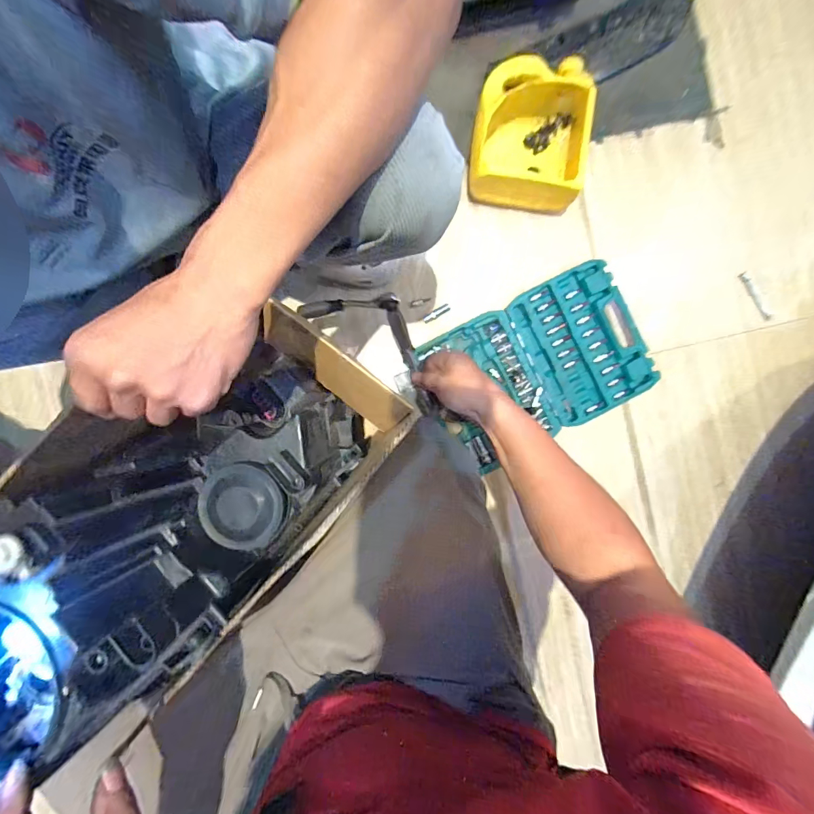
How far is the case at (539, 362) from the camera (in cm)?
71.0
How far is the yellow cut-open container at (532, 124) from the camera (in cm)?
67.5
